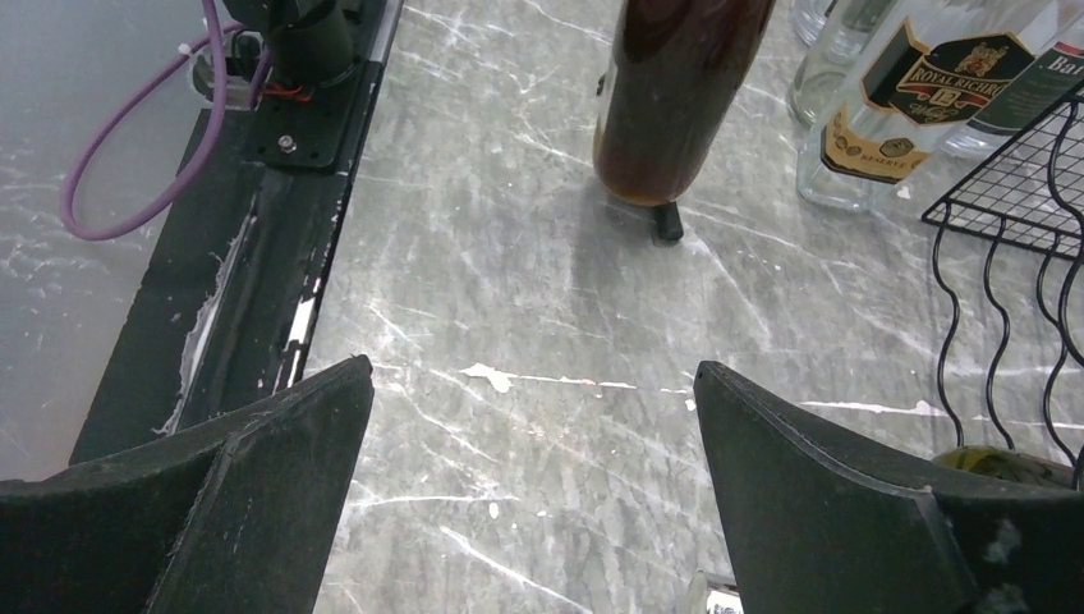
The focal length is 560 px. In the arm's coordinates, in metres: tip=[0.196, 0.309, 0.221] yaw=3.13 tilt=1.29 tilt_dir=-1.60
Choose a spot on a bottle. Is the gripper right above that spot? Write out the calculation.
Bottle: at (687, 41)
Spot straight below the gripper: (523, 475)
Error right in the image ≈ 0.072 m
Error up in the image ≈ 0.179 m
Image right, in the arm's axes = (cos(yaw), sin(yaw)) = (cos(3.13), sin(3.13)) = (-1.000, 0.012)
Image up, in the arm's axes = (-sin(yaw), cos(yaw)) = (-0.012, -1.000)
Move = error right · image right + error up · image up = 0.072 · (-1.000, 0.012) + 0.179 · (-0.012, -1.000) = (-0.074, -0.178) m
New position = tip + move = (0.196, 0.309) + (-0.074, -0.178) = (0.122, 0.131) m
Distance to move = √((-0.074)² + (-0.178)²) = 0.193 m
Lined up (within 0.02 m)? 0.193 ≥ 0.02, so no
